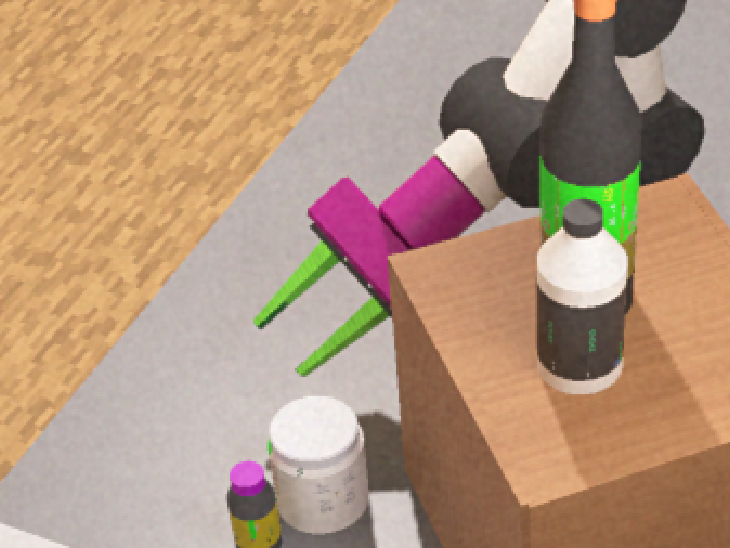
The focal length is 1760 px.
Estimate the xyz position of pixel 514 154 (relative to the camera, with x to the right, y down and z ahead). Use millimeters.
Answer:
(134, -107, 1588)

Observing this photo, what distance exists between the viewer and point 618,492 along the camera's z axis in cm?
131.0

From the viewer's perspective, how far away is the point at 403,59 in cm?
215.8

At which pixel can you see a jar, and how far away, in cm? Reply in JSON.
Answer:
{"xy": [317, 464], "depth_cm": 156.2}

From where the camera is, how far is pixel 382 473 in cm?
167.7

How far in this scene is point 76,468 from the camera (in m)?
1.709

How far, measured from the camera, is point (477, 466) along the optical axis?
1.386 meters

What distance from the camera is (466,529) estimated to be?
1488mm

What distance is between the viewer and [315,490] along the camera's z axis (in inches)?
62.20

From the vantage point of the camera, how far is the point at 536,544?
131.7 centimetres

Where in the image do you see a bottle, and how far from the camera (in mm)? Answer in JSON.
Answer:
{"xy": [581, 302], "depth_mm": 1296}
